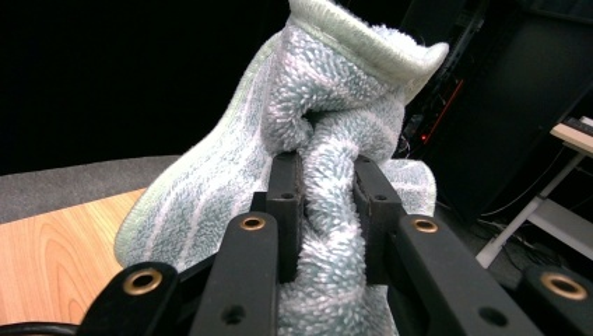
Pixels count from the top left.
**Question:** Does the towel near x=329, y=161 sit beyond the 20 cm mark from the camera?
**Answer:** nope

**Question:** Estimate the distance between the camera and the spot at x=406, y=294. Measure in centimeters. Just the number.
**Answer:** 7.2

**Question:** The spot at x=406, y=294 is how far from the towel near x=329, y=161, in centimeters? Just the number.
**Answer:** 4.3

**Question:** how far away is the spot at x=463, y=238 from the camera in this shot
Measure in centimeters. Just the number.
**Answer:** 160.4

**Question:** The spot at x=348, y=69 vs the spot at x=579, y=160, which is nearer the lens?
**Answer:** spot at x=348, y=69

**Question:** Estimate depth: the spot at x=495, y=146. Measure in centimeters. Just the number.
**Answer:** 139.6

